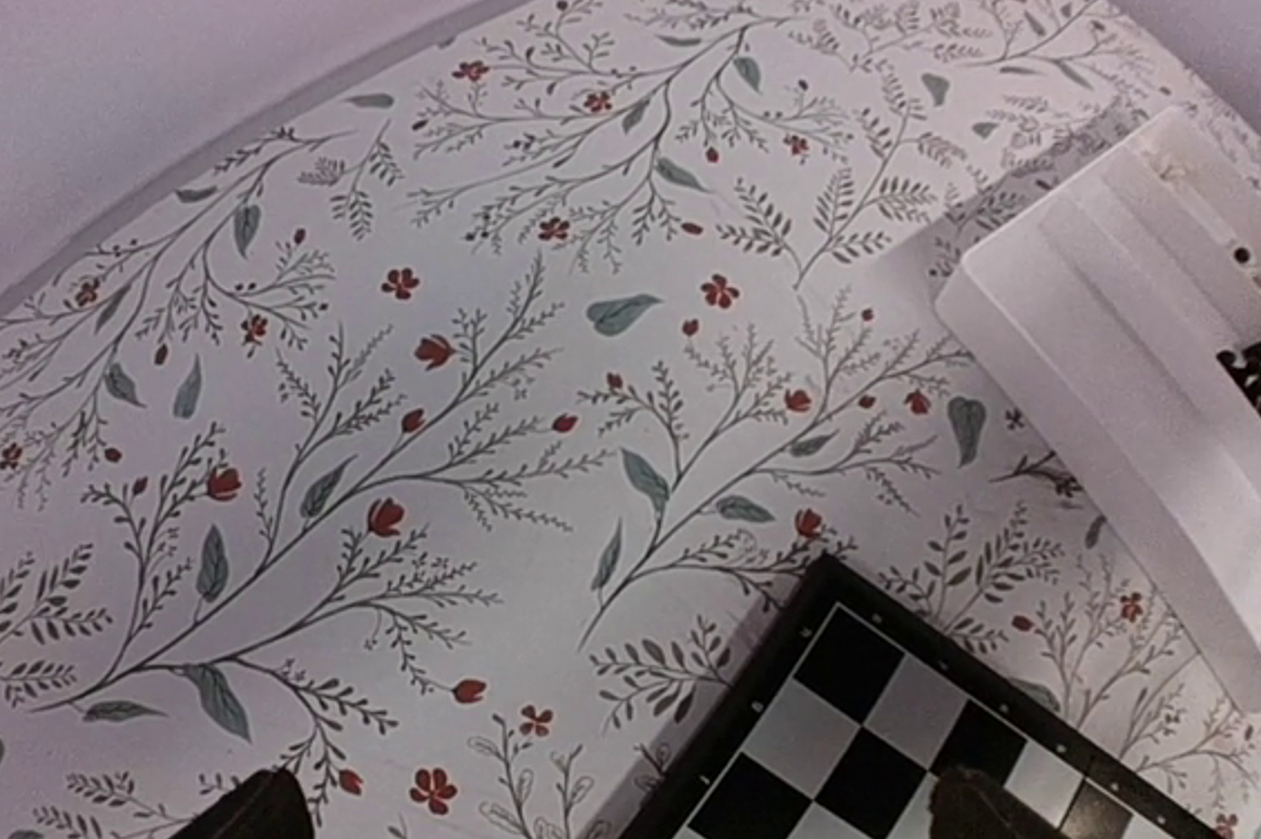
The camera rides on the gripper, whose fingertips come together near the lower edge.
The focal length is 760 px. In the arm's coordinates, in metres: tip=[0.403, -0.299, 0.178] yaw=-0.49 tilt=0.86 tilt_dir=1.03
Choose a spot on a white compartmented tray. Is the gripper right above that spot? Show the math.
White compartmented tray: pixel (1101, 304)
Where the gripper would land: (594, 778)
Offset right in the image ≈ 0.261 m
Offset up in the image ≈ 0.208 m
Image right, in the arm's axes = (cos(yaw), sin(yaw)) = (cos(-0.49), sin(-0.49)) = (0.882, -0.471)
Image up, in the arm's axes = (-sin(yaw), cos(yaw)) = (0.471, 0.882)
Move = offset right × image right + offset up × image up = 0.261 × (0.882, -0.471) + 0.208 × (0.471, 0.882) = (0.328, 0.061) m
New position = tip + move = (0.403, -0.299) + (0.328, 0.061) = (0.731, -0.238) m
Distance to move = √(0.328² + 0.061²) = 0.334 m
Lined up (within 0.02 m)? 0.334 ≥ 0.02, so no
